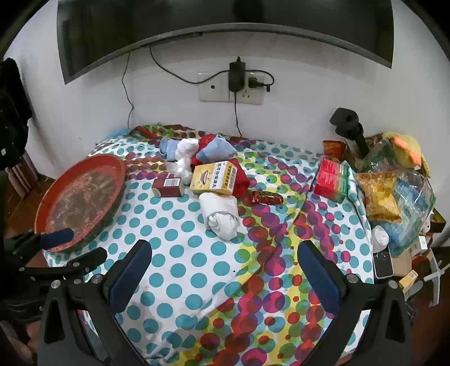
1. Would panning the wrist camera slightly left bring the red round tray at x=80, y=197 nearer the image centre?
[A] yes
[B] no
A
2. Which has less clearance from the photo's bottom edge, the rolled white sock at x=221, y=215 or the black adapter?
[A] the black adapter
[B] the rolled white sock
B
3. Reading the image from its top edge downward, does the rolled white sock at x=221, y=215 come after the black adapter?
[A] no
[B] yes
B
4. Suppose the rolled white sock at x=221, y=215 is pushed on its right side, camera view. Does it slide toward the red-green packet at x=332, y=180?
[A] yes
[B] no
B
